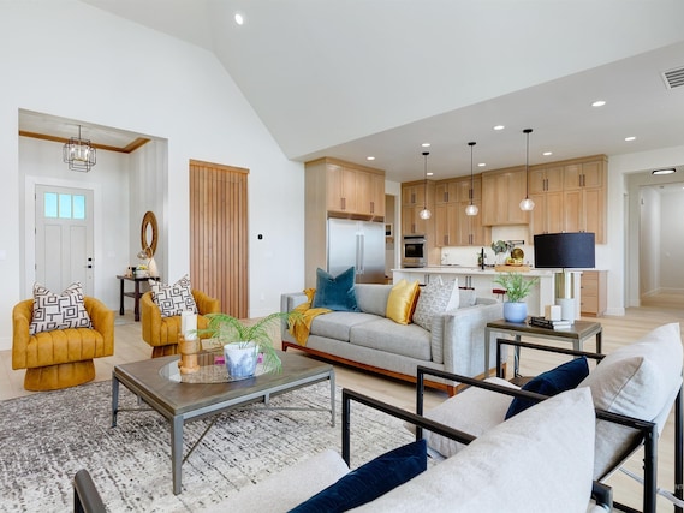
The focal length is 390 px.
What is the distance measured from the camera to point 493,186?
7924 millimetres

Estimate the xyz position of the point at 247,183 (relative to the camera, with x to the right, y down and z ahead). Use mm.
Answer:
(-1586, -1225, 6596)

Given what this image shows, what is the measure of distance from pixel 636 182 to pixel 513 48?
6.07 meters

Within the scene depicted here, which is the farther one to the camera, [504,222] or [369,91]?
[504,222]

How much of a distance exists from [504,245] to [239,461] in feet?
17.6

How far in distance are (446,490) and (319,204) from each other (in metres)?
6.67

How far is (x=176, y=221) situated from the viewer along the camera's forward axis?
5.80m

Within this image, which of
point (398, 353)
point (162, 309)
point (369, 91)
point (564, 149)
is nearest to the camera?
point (398, 353)

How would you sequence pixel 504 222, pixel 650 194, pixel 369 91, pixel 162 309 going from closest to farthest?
1. pixel 162 309
2. pixel 369 91
3. pixel 504 222
4. pixel 650 194

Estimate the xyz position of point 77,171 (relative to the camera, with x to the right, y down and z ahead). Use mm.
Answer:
(-4673, -1508, 7005)

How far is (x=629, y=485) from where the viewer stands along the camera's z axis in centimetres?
181

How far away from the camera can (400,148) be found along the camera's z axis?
6.29 meters

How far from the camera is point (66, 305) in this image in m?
3.37

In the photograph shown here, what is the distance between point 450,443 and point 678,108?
17.1ft

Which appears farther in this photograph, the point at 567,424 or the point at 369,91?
the point at 369,91

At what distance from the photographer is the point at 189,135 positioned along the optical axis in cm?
591

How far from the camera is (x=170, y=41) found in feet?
18.6

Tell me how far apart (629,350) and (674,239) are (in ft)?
37.4

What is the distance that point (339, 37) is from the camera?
181 inches

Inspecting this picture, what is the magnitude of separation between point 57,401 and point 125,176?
577 centimetres

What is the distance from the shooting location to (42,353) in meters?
3.00

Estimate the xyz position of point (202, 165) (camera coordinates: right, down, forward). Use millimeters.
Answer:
(-2137, -1400, 6055)

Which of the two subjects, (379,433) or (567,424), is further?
(379,433)
